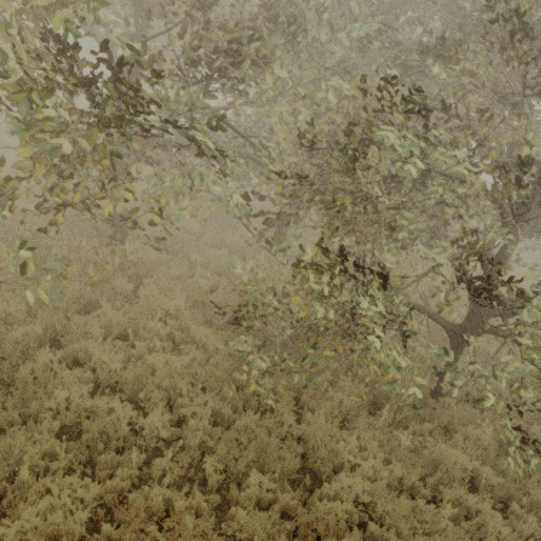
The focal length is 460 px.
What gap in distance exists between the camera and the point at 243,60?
553 centimetres

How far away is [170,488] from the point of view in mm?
5903

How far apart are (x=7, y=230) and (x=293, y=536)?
816cm

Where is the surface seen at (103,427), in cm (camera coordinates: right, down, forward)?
(-206, 196, 598)

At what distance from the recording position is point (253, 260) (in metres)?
6.50

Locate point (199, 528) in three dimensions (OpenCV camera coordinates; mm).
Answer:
(-768, 2867, 5265)

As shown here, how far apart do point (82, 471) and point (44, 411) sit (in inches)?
39.6

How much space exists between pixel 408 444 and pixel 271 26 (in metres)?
6.72

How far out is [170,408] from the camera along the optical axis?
7.21m

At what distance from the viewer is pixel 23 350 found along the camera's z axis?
24.2 ft

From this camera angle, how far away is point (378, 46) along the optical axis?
763 centimetres

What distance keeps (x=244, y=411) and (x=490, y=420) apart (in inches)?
166

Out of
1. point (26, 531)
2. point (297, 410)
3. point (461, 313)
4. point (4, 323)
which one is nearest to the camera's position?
point (26, 531)

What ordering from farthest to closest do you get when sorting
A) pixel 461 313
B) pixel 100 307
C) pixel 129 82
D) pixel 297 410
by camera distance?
pixel 461 313 > pixel 100 307 > pixel 297 410 > pixel 129 82

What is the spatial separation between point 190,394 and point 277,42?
17.2 ft

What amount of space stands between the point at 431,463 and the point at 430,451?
0.56 ft

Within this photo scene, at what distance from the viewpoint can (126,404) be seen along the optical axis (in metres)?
6.80

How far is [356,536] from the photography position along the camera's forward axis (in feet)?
17.4

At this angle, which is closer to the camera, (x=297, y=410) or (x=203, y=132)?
(x=203, y=132)

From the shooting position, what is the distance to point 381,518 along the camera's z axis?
20.7 feet

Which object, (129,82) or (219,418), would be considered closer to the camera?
(129,82)

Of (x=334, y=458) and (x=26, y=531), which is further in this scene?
(x=334, y=458)

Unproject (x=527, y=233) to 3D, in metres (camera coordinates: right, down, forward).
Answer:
(4.15, -0.60, 7.03)
